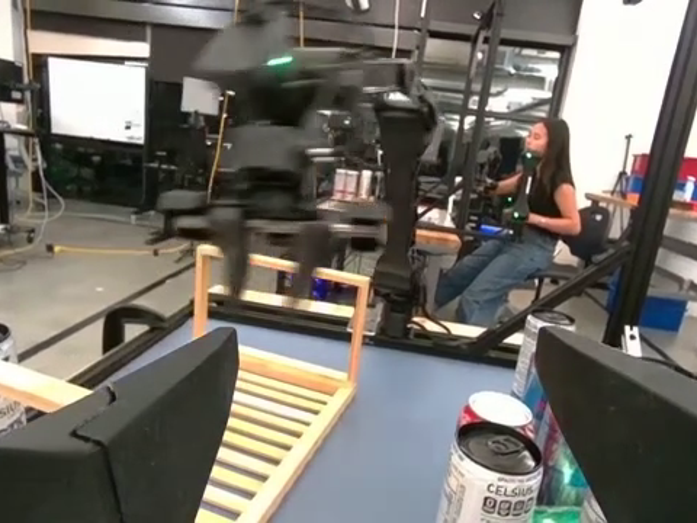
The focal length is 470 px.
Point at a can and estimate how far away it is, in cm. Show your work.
Position in the image: (495, 458)
Endpoints: (450, 469), (539, 487)
Size in pixels = sqrt((539 - 450)**2 + (487 - 469)**2) = 91 px
Physical size ~ 5.3 cm
Distance from the camera = focal length * physical size / size in pixels = 470 * 5.3 / 91 = 27.4 cm
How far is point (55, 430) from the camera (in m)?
0.060
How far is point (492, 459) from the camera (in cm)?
28.3
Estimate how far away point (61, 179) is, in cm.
376.8
